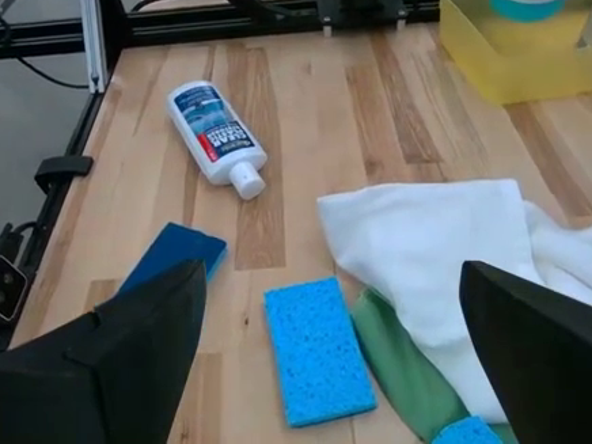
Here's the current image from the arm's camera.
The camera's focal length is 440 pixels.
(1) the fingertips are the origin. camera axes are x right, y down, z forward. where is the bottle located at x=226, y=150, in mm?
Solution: (-80, -72, 343)
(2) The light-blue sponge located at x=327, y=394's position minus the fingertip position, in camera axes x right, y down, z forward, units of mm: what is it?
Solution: (13, 116, 198)
